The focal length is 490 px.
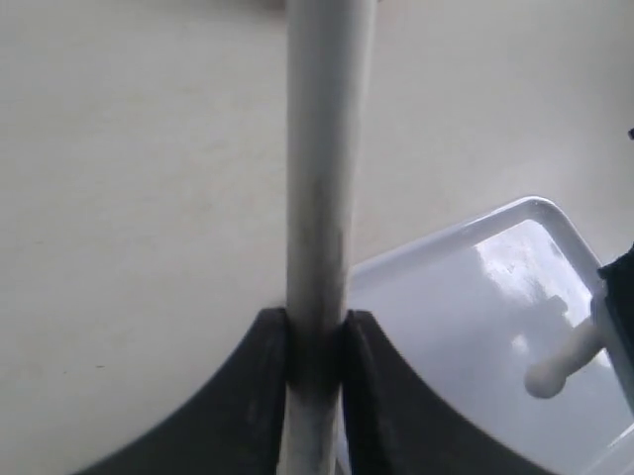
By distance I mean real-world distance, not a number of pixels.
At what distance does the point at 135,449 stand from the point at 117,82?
345 mm

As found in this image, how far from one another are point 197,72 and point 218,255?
0.155 meters

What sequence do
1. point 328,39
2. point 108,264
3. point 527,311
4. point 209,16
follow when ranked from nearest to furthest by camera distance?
point 328,39, point 108,264, point 527,311, point 209,16

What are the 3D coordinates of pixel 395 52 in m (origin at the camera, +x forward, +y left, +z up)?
(0.453, -0.075, 0.151)

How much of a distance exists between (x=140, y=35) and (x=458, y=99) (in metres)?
0.276

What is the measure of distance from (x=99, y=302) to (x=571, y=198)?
0.380m

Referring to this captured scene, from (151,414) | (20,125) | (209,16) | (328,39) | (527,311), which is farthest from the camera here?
(209,16)

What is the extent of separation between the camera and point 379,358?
91 millimetres

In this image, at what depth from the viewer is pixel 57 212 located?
0.999 feet

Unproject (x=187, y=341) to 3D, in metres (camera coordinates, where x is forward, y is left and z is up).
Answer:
(0.289, 0.075, -0.075)

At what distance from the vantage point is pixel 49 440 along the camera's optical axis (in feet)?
0.819

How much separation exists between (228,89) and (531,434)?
32.4cm

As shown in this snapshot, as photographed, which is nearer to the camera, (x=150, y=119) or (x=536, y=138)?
(x=150, y=119)

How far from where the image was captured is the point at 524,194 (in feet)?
1.357

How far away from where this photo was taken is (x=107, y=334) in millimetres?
280

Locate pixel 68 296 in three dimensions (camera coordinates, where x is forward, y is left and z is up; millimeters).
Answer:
(284, 142, -47)

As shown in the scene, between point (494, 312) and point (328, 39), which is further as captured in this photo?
point (494, 312)

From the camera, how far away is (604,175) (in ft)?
1.477

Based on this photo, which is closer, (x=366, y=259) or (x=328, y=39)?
(x=328, y=39)

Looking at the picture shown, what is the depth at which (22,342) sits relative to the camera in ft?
0.876

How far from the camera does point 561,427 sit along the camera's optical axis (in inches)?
12.76

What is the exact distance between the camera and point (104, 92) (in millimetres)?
353

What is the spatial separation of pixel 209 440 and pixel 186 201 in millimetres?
278
